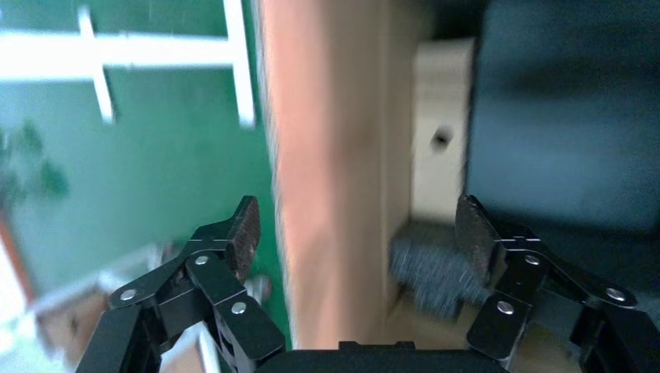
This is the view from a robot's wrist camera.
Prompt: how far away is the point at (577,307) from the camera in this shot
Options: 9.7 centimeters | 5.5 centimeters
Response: 9.7 centimeters

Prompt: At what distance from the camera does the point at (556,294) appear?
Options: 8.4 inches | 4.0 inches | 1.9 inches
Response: 4.0 inches

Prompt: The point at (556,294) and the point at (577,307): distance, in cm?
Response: 0.6 centimeters

